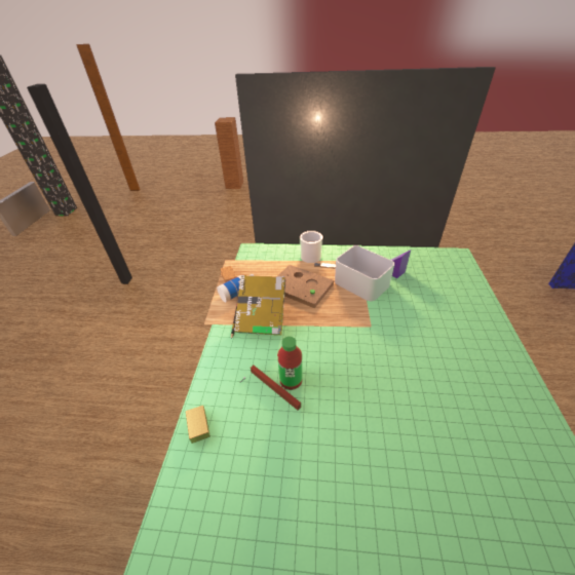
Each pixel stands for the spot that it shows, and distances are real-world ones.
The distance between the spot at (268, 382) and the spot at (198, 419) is 167 mm.
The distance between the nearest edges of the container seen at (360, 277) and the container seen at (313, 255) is 101 mm.
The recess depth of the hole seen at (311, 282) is 6 mm.
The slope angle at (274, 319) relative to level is 34°.
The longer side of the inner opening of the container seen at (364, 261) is 142 mm.
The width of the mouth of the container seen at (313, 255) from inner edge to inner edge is 65 mm.
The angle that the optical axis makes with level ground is 41°.
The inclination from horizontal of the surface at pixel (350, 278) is 90°.
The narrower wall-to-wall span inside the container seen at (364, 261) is 107 mm.
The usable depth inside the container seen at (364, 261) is 82 mm.
